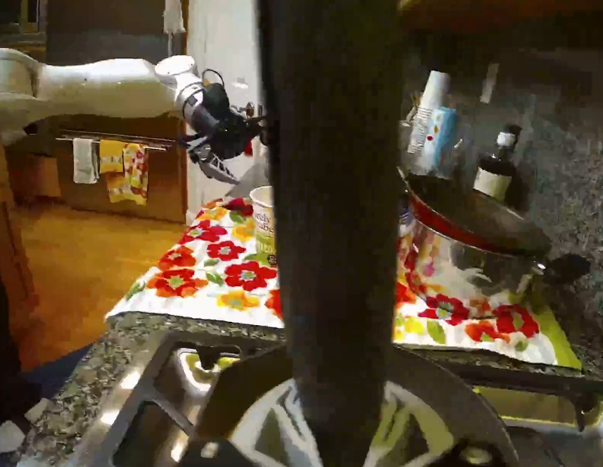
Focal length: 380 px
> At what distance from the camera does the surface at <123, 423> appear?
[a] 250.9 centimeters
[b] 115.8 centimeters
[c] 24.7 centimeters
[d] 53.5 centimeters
c
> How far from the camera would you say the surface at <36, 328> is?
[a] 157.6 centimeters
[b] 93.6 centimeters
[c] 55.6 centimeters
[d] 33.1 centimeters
a
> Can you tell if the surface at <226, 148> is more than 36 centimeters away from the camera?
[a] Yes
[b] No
a
